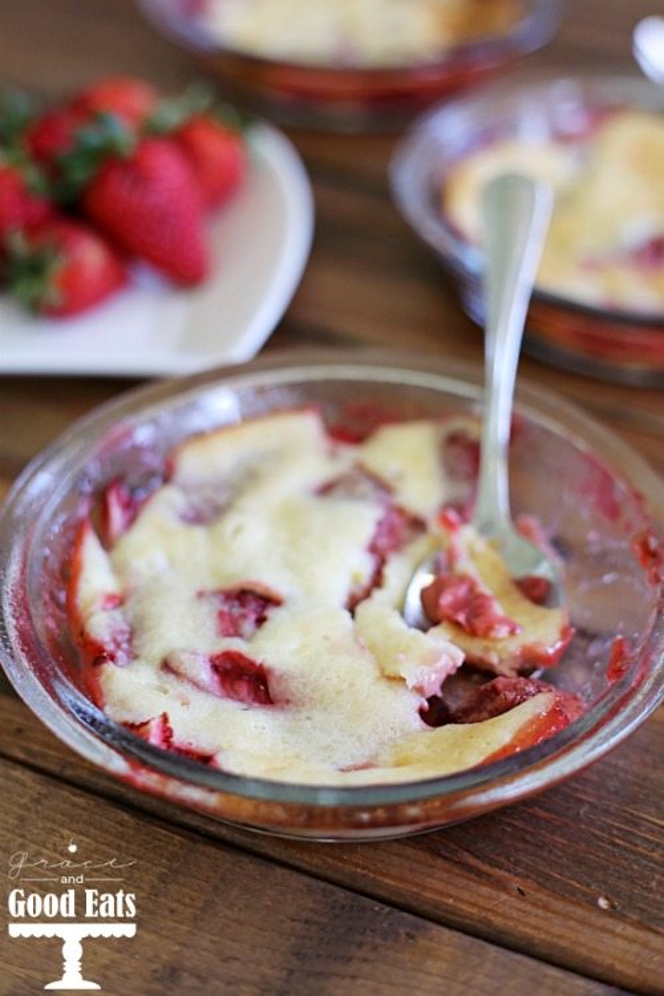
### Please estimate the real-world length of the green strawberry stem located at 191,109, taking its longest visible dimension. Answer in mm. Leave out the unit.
30

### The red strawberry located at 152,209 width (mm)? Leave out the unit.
29

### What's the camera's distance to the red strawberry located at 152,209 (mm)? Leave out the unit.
568

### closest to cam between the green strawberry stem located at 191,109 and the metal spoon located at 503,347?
metal spoon

